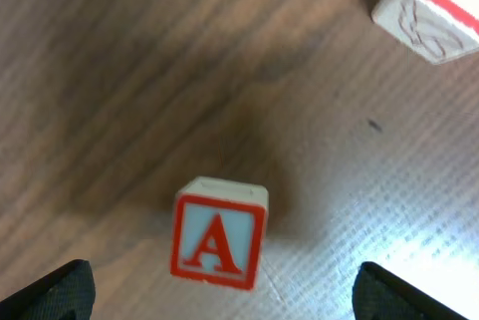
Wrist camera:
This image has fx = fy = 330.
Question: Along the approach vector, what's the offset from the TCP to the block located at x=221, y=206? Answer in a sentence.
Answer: Measured along the approach axis, the fingertips are short of the block located at x=221, y=206 by 16 millimeters.

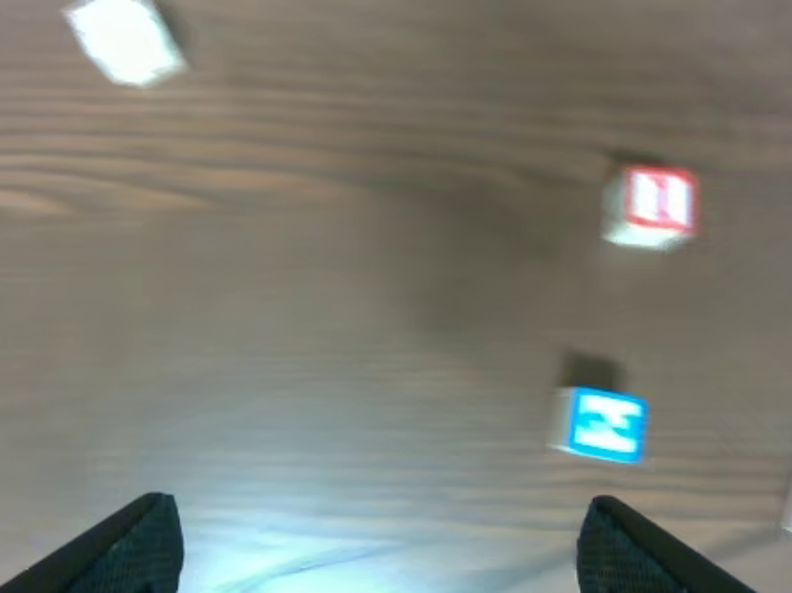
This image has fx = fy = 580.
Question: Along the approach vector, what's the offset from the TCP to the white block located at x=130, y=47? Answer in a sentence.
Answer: Measured along the approach axis, the fingertips are short of the white block located at x=130, y=47 by 259 millimeters.

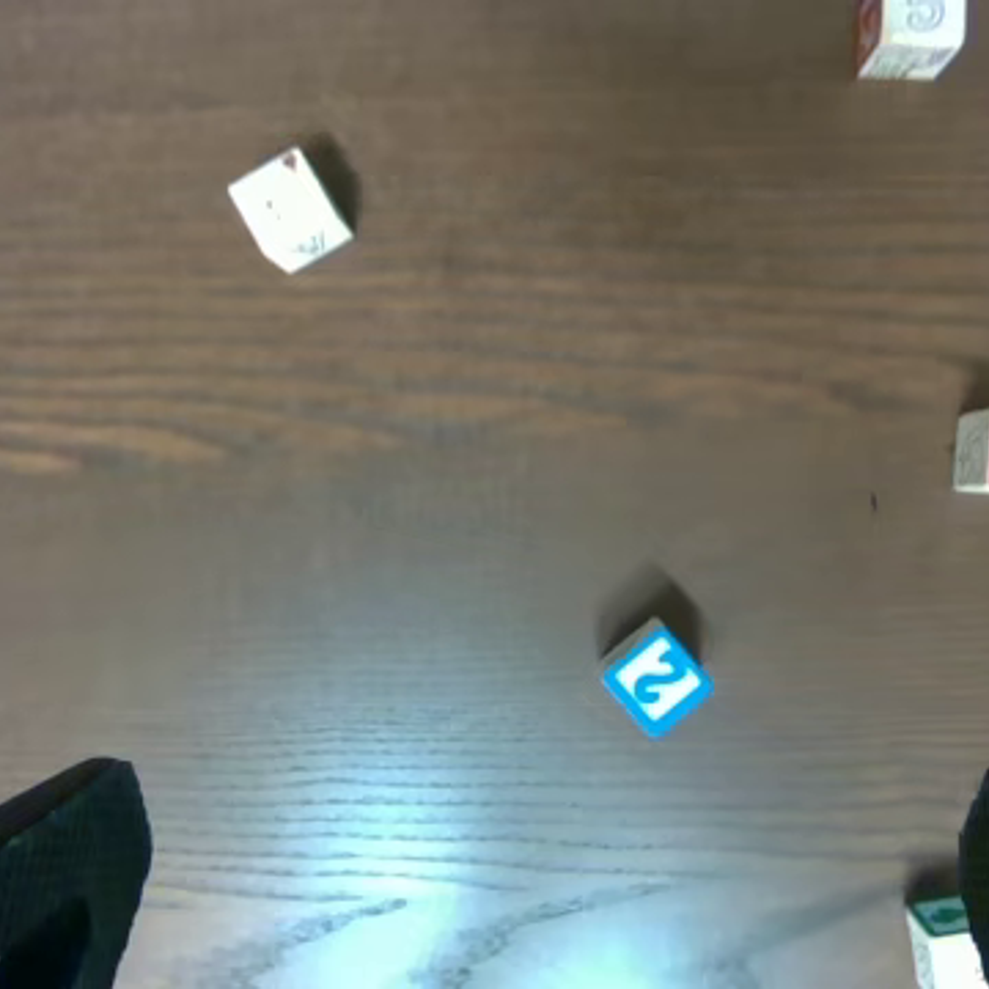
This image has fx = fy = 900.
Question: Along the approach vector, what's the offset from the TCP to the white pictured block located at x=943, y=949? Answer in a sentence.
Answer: Measured along the approach axis, the fingertips are short of the white pictured block located at x=943, y=949 by 144 millimeters.

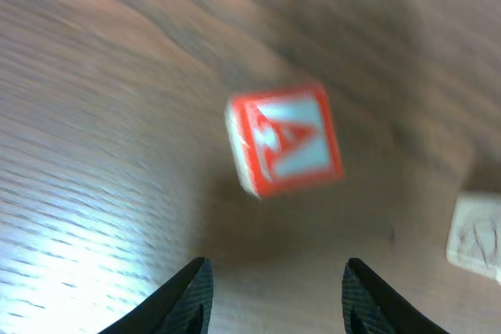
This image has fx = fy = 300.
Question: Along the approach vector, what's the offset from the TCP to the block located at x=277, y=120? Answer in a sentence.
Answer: Measured along the approach axis, the fingertips are short of the block located at x=277, y=120 by 19 millimeters.

